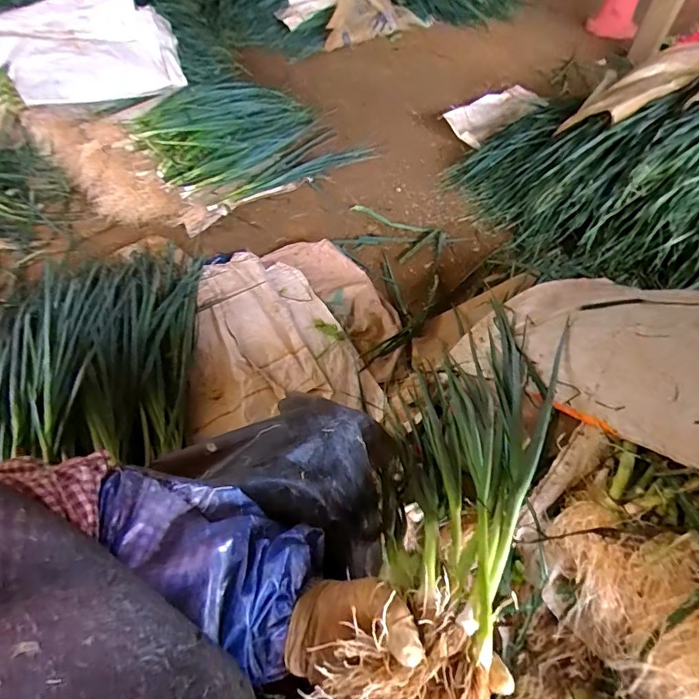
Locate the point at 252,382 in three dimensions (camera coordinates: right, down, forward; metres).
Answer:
(-0.205, 0.069, 0.919)

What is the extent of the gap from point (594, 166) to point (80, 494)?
1.36m

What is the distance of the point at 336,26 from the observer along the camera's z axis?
2003 mm

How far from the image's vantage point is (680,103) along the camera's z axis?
3.826 ft

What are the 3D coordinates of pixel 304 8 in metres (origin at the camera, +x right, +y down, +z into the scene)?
(-0.204, -1.546, 1.976)

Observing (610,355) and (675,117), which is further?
(675,117)

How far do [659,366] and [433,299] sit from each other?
56.2cm

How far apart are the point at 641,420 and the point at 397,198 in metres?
1.05

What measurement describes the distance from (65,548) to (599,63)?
2703mm

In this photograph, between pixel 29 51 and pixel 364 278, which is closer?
pixel 364 278

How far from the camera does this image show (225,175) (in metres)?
1.43

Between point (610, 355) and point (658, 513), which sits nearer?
point (658, 513)

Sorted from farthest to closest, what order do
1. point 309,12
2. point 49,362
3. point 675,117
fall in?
point 309,12 → point 675,117 → point 49,362

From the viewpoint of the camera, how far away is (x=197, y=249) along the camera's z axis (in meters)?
1.19

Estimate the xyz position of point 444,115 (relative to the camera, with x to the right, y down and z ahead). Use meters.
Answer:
(0.341, -0.845, 1.572)

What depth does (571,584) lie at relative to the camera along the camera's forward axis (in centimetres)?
49.9

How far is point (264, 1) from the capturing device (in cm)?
199.9

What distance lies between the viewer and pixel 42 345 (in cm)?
80.3

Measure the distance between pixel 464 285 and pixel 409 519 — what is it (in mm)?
710

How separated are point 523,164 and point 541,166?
75 millimetres

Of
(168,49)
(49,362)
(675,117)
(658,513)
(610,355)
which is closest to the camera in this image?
(658,513)

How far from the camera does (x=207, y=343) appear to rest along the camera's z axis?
100.6 cm

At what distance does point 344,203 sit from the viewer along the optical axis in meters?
1.38
